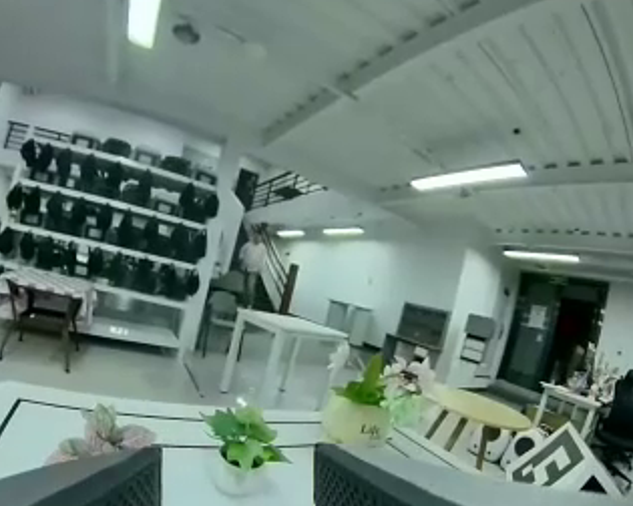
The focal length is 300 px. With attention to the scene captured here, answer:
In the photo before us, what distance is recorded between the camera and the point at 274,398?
8.514 ft

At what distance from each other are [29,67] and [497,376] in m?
8.82

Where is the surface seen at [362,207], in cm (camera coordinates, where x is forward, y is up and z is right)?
(555.1, 80.7, 82.9)

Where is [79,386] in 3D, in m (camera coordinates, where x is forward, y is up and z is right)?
(1.568, -0.921, -1.633)

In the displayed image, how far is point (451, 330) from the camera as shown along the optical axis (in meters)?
4.69

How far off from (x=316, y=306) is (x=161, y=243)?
3978 mm

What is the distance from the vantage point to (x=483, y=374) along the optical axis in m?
5.33

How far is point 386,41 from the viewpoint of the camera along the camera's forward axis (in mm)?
2091

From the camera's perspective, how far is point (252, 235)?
18.975ft

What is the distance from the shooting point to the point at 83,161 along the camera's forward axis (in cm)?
226.3

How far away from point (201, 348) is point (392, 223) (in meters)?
4.13

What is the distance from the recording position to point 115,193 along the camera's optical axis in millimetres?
2519

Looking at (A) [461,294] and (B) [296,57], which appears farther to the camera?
(A) [461,294]

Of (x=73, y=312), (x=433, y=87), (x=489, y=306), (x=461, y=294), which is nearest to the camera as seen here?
(x=73, y=312)

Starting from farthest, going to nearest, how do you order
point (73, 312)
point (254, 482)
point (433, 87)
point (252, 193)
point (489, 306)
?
1. point (252, 193)
2. point (489, 306)
3. point (433, 87)
4. point (73, 312)
5. point (254, 482)

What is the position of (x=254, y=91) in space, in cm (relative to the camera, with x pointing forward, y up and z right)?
(297.3, 169.4, -57.9)

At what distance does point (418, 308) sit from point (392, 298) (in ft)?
1.76

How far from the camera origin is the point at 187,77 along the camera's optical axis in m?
2.80

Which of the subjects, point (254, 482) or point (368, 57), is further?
point (368, 57)

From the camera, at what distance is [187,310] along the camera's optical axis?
10.189 feet

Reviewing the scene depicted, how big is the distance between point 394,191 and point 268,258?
8.156ft

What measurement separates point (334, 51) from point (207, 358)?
3290 mm

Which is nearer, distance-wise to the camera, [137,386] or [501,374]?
[137,386]
